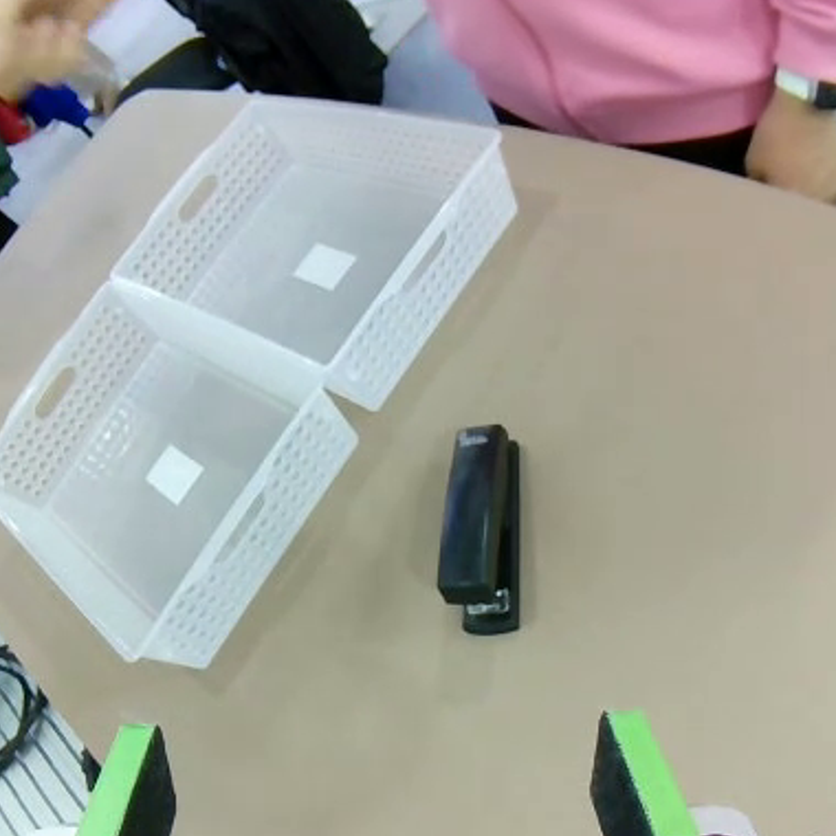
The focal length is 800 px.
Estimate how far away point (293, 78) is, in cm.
189.4
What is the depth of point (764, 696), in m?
0.366
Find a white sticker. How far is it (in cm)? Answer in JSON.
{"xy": [322, 265], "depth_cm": 63.5}
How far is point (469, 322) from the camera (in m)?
0.546
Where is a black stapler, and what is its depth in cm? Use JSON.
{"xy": [480, 551], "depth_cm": 41.3}
